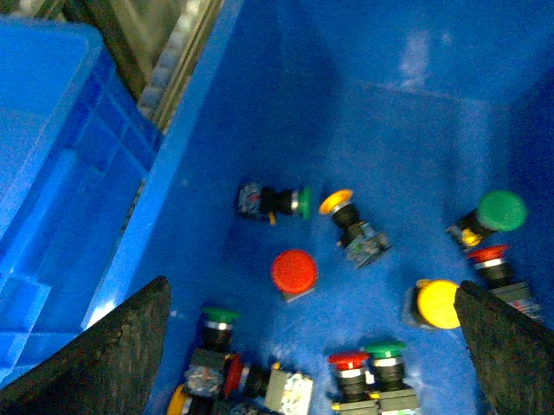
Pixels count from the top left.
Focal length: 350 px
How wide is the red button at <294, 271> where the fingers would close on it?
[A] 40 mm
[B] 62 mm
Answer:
A
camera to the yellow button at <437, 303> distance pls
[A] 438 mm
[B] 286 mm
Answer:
B
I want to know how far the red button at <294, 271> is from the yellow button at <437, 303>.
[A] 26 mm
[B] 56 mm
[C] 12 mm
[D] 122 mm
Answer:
D
